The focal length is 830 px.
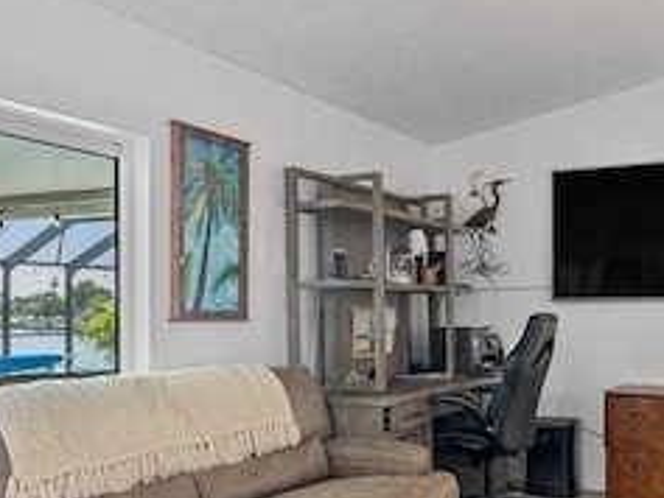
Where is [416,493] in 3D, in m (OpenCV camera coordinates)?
(0.33, 0.95, 3.12)

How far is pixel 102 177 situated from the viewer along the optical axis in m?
3.54

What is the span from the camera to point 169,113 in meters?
3.64

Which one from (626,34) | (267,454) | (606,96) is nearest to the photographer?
(267,454)

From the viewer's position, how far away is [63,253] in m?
3.41

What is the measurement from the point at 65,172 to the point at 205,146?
24.7 inches

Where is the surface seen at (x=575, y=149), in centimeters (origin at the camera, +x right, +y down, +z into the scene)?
(153, -61, 502)

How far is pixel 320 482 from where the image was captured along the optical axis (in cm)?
336

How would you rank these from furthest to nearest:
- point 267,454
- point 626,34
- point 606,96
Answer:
point 606,96 → point 626,34 → point 267,454

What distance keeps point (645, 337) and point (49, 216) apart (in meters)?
3.31

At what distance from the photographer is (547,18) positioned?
12.3ft

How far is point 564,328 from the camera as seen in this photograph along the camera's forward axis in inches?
197

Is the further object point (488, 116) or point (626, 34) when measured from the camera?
point (488, 116)

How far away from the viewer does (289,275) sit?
4.19m

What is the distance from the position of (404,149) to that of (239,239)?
1.72 metres

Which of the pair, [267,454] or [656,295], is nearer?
[267,454]

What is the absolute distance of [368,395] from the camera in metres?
3.86

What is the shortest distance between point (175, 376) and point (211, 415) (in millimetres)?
207

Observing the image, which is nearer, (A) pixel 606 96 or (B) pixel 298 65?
(B) pixel 298 65

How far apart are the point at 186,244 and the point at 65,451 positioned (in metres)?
1.24

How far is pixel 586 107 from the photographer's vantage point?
5.00m

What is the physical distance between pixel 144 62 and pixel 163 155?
368 millimetres

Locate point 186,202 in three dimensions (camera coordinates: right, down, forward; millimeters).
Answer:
(-590, -185, 3695)
